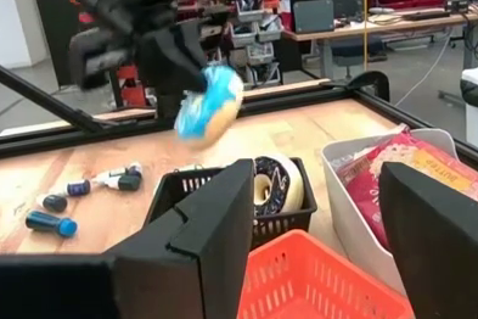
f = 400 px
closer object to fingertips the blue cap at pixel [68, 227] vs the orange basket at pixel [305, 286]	the orange basket
